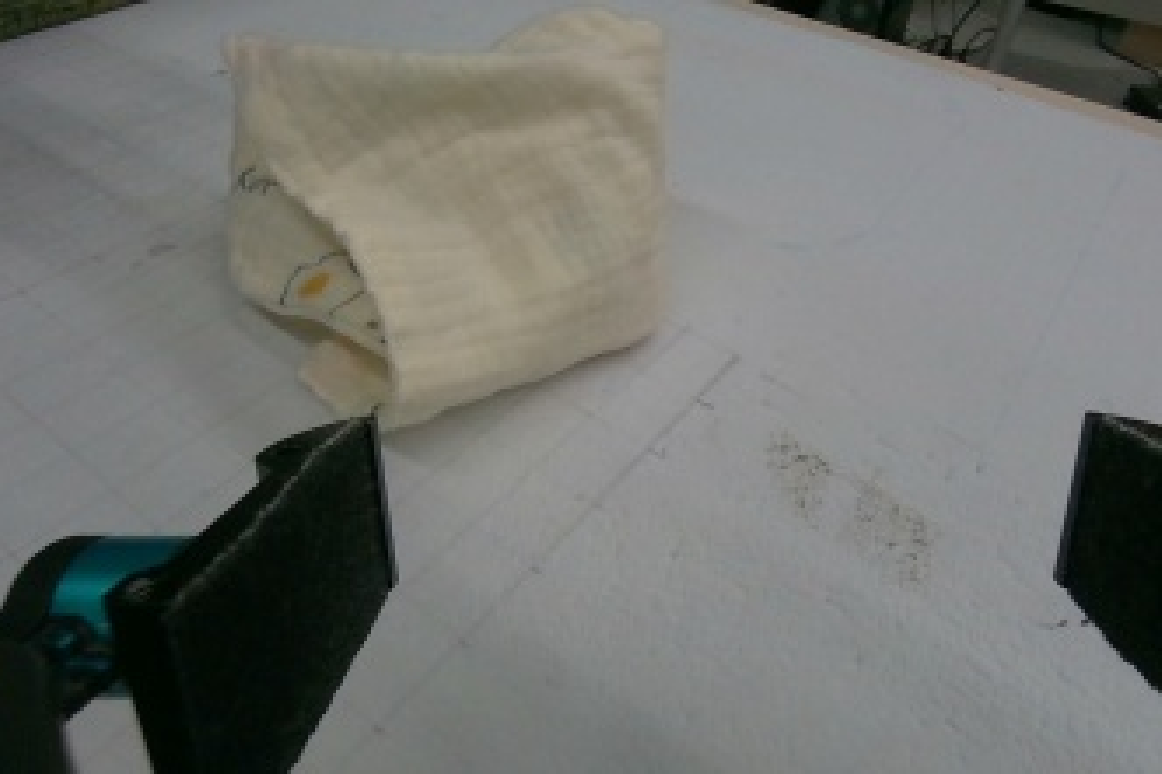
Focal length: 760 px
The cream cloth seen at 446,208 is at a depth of 0.212 meters.
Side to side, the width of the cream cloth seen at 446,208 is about 0.129 meters.
